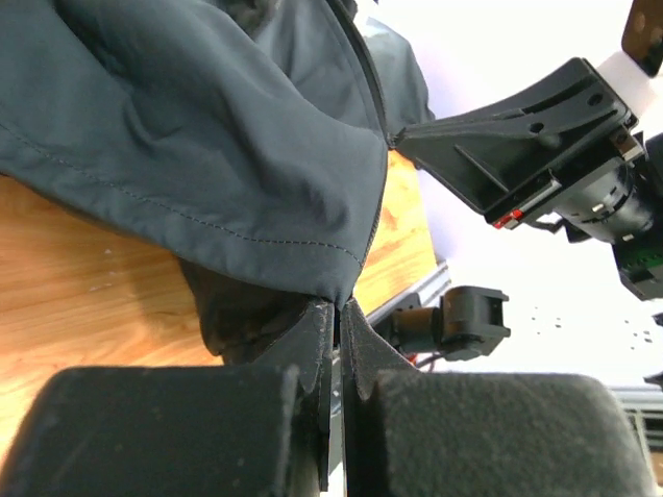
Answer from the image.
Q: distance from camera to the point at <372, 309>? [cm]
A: 55.3 centimetres
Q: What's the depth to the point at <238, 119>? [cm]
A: 18.9 centimetres
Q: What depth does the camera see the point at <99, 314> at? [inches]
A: 10.0 inches
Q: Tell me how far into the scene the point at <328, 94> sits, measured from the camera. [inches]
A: 10.3 inches
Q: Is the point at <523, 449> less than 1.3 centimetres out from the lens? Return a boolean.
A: False
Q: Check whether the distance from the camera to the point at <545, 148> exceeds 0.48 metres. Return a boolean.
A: False
